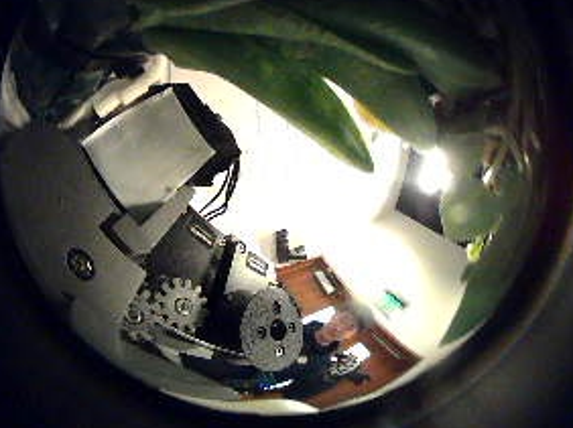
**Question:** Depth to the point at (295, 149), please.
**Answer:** 115 centimetres

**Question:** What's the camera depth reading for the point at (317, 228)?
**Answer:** 155 centimetres

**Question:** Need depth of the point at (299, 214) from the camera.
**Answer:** 141 centimetres

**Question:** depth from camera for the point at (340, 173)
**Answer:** 139 centimetres

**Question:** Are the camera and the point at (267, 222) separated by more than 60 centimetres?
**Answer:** Yes

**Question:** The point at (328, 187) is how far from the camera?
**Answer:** 141 centimetres

